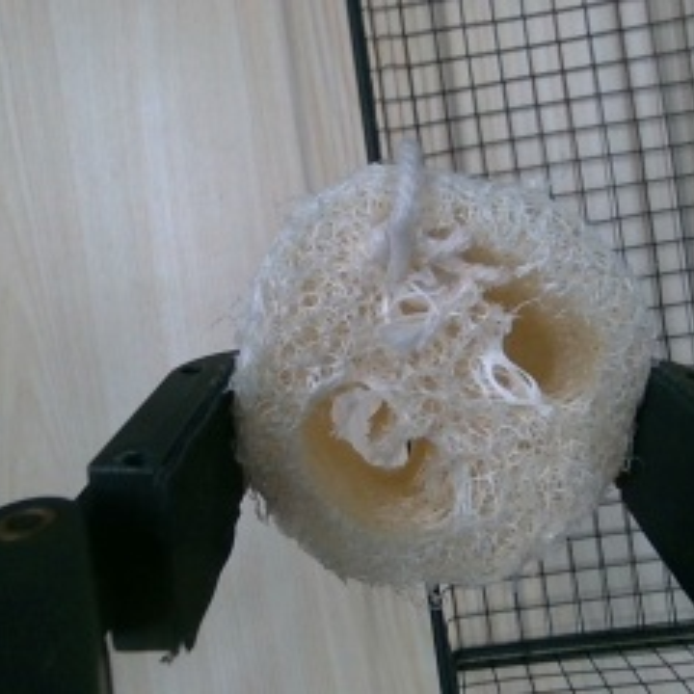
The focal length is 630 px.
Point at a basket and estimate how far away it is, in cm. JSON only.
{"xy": [672, 108], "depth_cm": 26.0}
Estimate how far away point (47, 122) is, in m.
0.278
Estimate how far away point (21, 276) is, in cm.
27.8
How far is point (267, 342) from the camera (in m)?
0.076
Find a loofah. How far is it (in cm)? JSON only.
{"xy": [446, 333], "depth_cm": 7.4}
